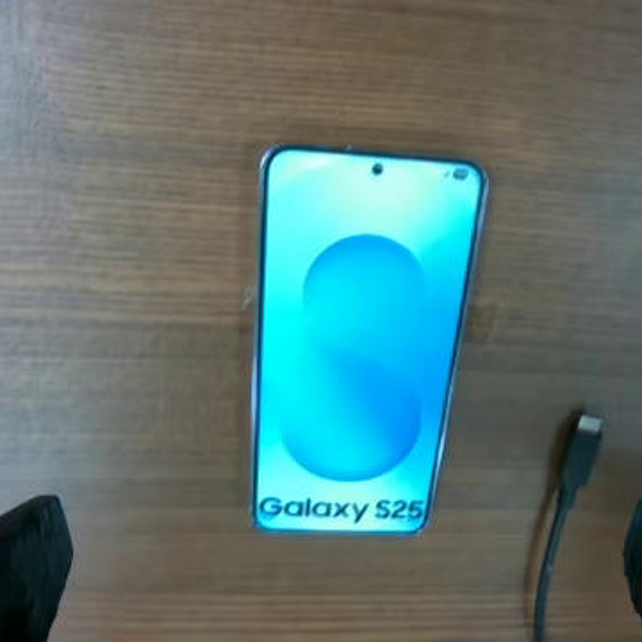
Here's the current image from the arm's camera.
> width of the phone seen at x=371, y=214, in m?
Just about 0.070 m.
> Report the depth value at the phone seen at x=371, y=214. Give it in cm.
Roughly 18.3 cm from the viewpoint.
